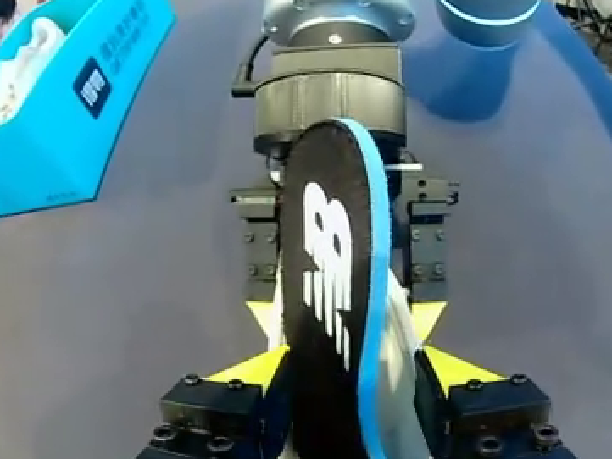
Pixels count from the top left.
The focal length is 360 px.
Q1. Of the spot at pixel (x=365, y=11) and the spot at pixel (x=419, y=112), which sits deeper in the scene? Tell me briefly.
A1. Looks like the spot at pixel (x=419, y=112).

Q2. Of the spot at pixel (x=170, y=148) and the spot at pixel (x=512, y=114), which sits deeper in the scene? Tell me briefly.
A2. Looks like the spot at pixel (x=170, y=148).

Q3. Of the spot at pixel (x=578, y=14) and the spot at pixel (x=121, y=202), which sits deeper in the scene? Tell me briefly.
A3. Looks like the spot at pixel (x=578, y=14).

